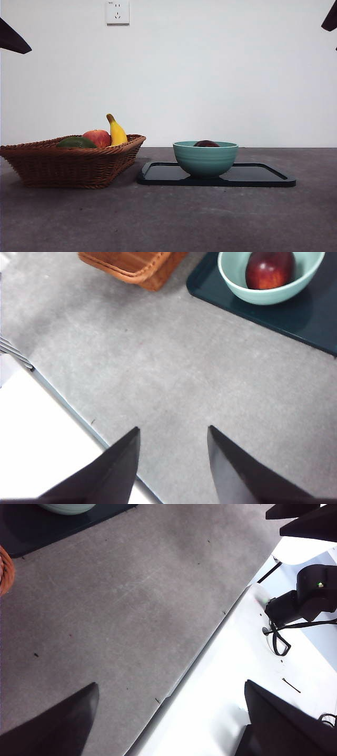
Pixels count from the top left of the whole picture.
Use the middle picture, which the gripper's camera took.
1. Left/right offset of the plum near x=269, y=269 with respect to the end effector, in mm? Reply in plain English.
The side offset from the fingertips to the plum near x=269, y=269 works out to 113mm to the right.
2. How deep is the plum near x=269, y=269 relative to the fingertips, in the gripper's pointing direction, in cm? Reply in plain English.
The remaining forward travel before the fingers are even with the plum near x=269, y=269 is 20.4cm.
